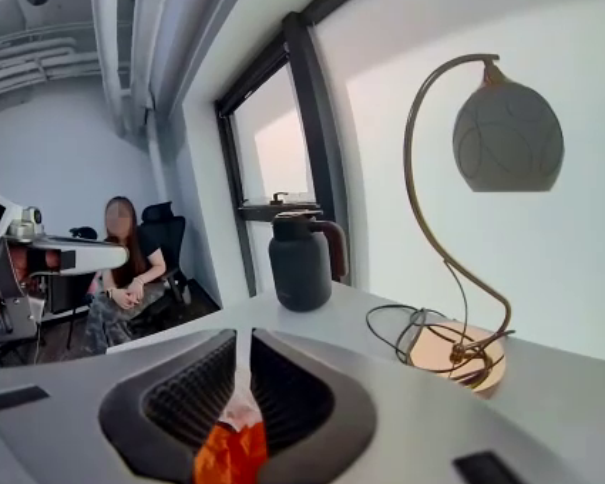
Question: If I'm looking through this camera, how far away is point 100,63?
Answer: 64.1 centimetres.

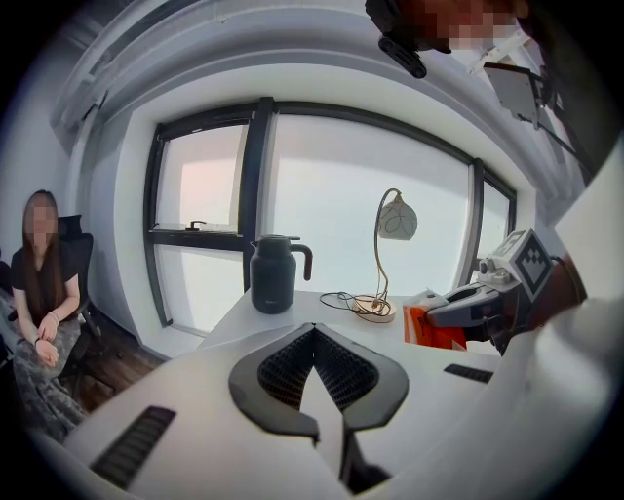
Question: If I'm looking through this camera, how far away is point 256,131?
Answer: 66.7 centimetres.

